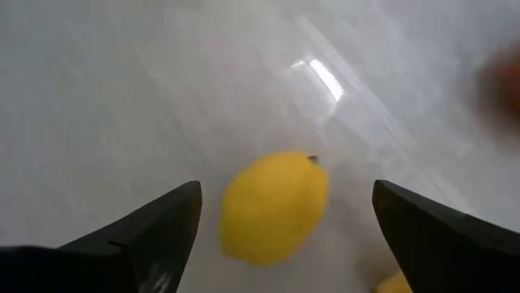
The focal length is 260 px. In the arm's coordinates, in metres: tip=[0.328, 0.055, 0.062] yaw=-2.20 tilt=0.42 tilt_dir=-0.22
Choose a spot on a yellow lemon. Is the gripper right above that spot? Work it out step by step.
Yellow lemon: pixel (275, 206)
Where the gripper would land: (293, 183)
Error right in the picture: about -0.011 m
Error up in the picture: about -0.013 m
Picture right, in the arm's axes = (cos(yaw), sin(yaw)) = (cos(-2.20), sin(-2.20)) = (-0.589, -0.808)
Picture up, in the arm's axes = (-sin(yaw), cos(yaw)) = (0.808, -0.589)
Move = error right * picture right + error up * picture up = -0.011 * (-0.589, -0.808) + (-0.013) * (0.808, -0.589) = (-0.004, 0.017) m
Goal = tip + move = (0.328, 0.055) + (-0.004, 0.017) = (0.324, 0.072) m
Length of the move = sqrt((-0.004)^2 + 0.017^2) = 0.017 m
Lined up (within 0.02 m)? 0.017 < 0.02, so yes
